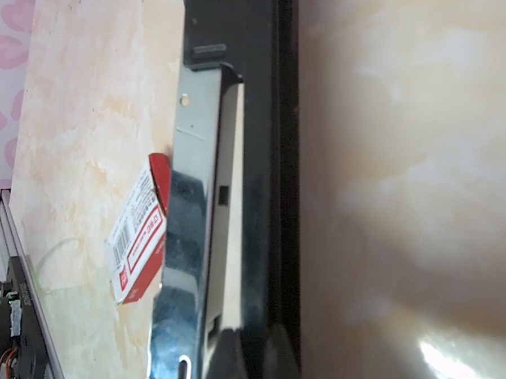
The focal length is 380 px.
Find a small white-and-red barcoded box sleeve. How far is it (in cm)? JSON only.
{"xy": [138, 241], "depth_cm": 19.4}
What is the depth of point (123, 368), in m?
0.222
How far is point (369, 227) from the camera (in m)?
0.104
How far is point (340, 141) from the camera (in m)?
0.114
